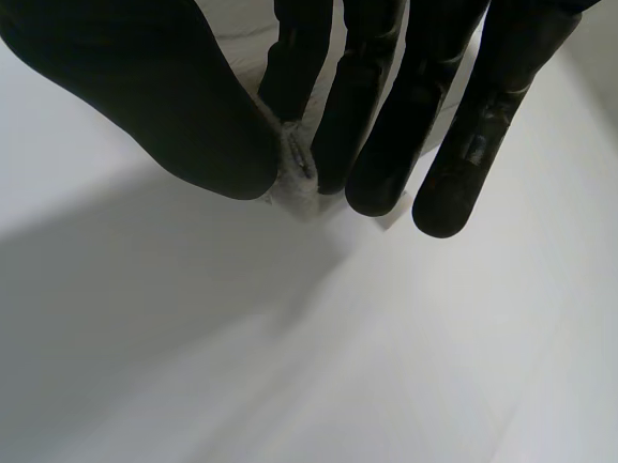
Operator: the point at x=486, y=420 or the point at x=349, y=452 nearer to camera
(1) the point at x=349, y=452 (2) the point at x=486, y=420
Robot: (1) the point at x=349, y=452
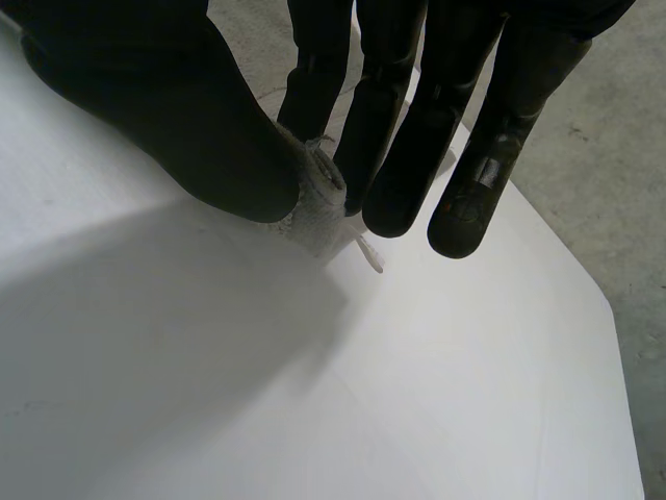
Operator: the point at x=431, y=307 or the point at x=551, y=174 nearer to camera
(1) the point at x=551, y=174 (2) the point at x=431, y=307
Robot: (2) the point at x=431, y=307
